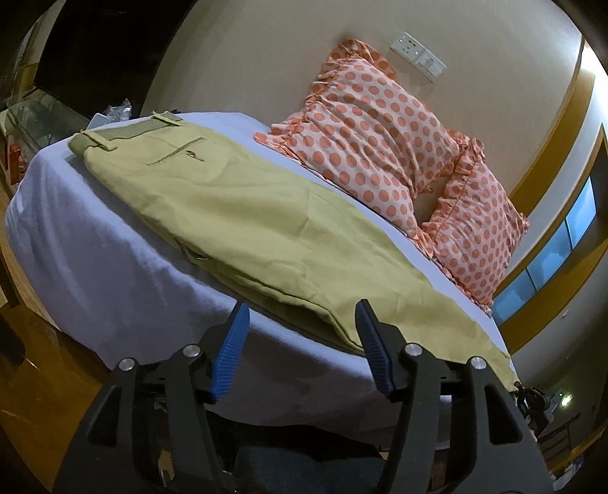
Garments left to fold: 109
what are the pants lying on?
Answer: They're on a bed covered with a light lavender sheet.
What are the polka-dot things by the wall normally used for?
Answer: They're pillows, used for resting your head or propping yourself up.
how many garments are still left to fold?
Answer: There are 109 garments left to fold.
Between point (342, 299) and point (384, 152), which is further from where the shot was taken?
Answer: point (384, 152)
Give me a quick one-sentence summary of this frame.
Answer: A wide-angle wrist view shows khaki pants laid out on a bed with a lavender sheet and polka-dot pillows, with two black and blue gripper fingers at the bottom.
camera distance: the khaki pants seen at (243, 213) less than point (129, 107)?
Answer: yes
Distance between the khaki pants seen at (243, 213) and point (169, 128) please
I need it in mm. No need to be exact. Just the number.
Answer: 179
